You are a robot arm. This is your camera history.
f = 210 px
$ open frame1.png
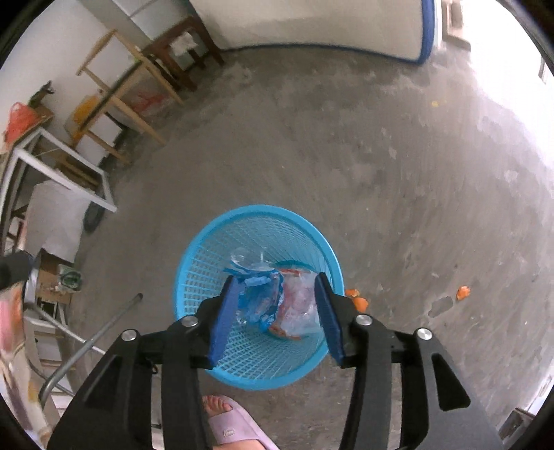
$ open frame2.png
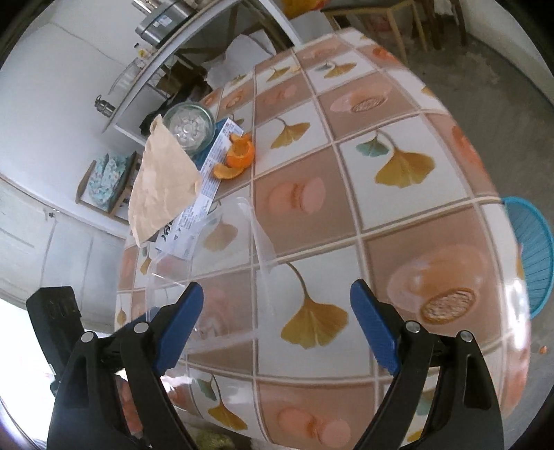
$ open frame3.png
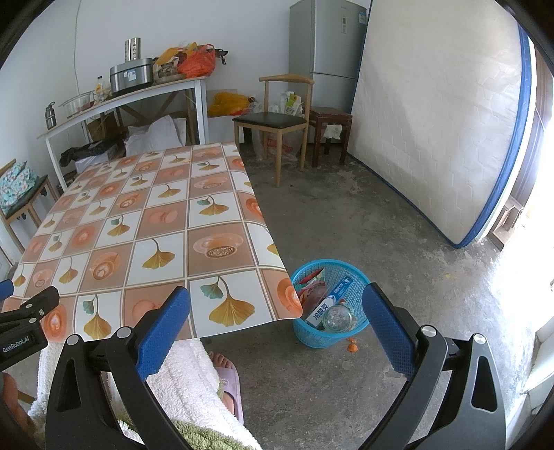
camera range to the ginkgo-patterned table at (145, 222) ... 13 in
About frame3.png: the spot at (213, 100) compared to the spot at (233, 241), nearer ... The spot at (233, 241)
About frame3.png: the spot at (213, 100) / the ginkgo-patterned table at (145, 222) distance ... 84 in
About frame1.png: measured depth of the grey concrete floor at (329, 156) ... 21 in
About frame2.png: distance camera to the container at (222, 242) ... 9 in
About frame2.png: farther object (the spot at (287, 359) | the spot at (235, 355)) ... The spot at (235, 355)
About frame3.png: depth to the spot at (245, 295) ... 10 in
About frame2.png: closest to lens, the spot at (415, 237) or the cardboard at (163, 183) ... The spot at (415, 237)
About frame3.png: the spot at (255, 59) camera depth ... 69 in
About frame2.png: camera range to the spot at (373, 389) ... 4 in
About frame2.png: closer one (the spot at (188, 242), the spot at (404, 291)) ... The spot at (404, 291)
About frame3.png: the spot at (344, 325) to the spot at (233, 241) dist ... 14 in
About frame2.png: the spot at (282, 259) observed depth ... 7 in
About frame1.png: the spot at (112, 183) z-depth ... 41 in
